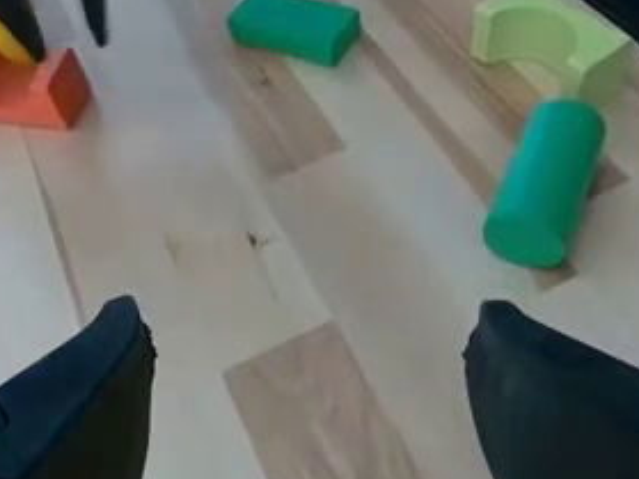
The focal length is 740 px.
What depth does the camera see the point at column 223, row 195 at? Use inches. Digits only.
12.5
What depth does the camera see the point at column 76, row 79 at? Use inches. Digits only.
13.9
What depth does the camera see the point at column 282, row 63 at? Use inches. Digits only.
14.3
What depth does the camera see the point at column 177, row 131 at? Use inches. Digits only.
13.5
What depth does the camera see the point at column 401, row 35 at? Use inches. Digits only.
14.5
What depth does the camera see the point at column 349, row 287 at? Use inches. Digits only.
11.3
